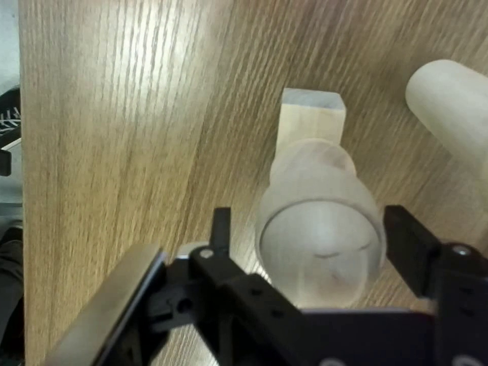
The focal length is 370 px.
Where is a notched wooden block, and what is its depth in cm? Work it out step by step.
Pixel: (313, 119)
Endpoints: (279, 119), (343, 125)
Size in pixels = √((343 − 279)² + (125 − 119)²) = 64 px
Real size ≈ 3.0 cm
Distance = focal length × real size ÷ size in pixels = 370 × 3.0 ÷ 64 = 17.3 cm
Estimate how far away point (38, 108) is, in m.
0.218
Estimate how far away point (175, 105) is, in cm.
20.7
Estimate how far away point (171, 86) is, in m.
0.202
